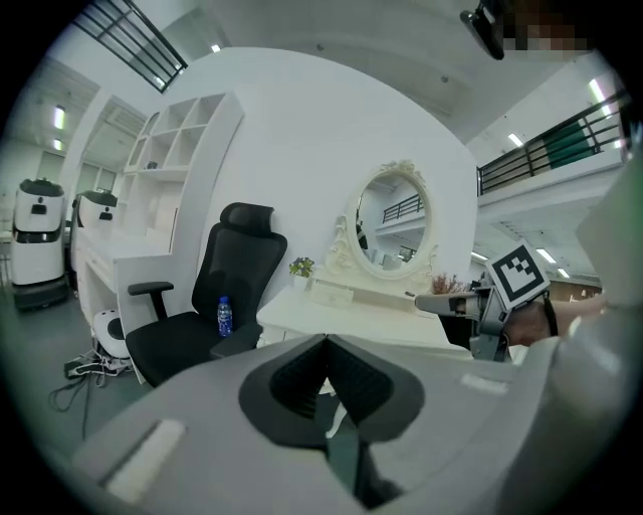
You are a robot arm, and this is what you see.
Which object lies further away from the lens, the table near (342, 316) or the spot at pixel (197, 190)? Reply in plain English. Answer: That would be the spot at pixel (197, 190).
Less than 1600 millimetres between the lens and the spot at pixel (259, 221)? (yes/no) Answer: Yes
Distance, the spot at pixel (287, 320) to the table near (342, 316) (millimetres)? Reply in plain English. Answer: Roughly 207 millimetres in a straight line.
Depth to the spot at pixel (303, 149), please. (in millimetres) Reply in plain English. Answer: Estimated at 836 millimetres.
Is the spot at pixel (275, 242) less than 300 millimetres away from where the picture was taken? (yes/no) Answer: No
